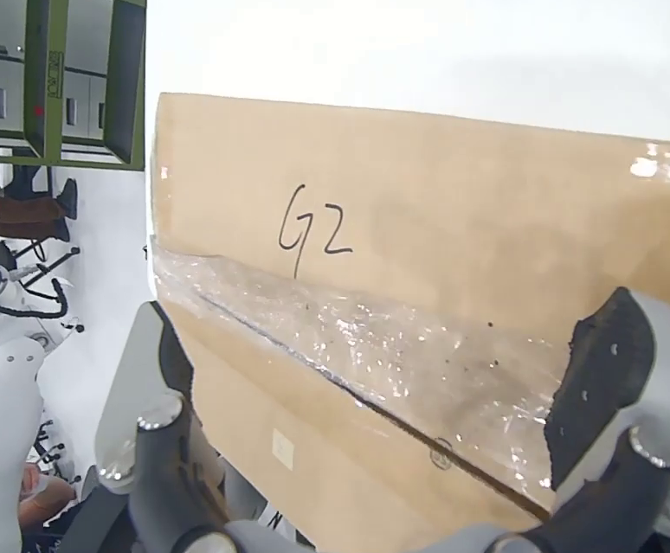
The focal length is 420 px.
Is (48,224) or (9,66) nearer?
(9,66)

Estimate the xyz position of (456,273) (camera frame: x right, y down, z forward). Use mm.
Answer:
(42, -1, 143)

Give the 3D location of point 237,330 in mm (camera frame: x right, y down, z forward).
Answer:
(-57, 32, 247)

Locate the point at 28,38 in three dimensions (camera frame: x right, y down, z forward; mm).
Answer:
(-1092, -846, 1521)

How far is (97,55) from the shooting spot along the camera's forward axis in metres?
1.710

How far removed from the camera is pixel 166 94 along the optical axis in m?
0.263

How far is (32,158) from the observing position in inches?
60.74

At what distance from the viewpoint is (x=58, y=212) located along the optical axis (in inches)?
110.94

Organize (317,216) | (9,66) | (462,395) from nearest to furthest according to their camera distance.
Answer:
1. (462,395)
2. (317,216)
3. (9,66)

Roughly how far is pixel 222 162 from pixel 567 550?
22.5 cm

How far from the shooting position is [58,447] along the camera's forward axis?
12.592 feet

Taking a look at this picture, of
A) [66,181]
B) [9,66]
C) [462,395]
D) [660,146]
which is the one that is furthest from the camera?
[66,181]

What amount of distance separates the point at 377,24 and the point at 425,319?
0.944 feet

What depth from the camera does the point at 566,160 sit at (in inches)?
4.35

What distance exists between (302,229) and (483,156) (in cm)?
9.3

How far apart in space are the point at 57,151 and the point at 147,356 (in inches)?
70.32

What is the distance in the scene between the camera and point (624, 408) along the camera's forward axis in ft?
0.209

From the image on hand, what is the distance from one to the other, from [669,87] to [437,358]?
0.209 metres

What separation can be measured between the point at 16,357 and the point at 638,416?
0.591 metres

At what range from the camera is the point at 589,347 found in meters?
0.083

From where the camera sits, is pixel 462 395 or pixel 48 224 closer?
pixel 462 395

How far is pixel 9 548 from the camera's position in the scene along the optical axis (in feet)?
1.811

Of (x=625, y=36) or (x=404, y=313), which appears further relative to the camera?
(x=625, y=36)
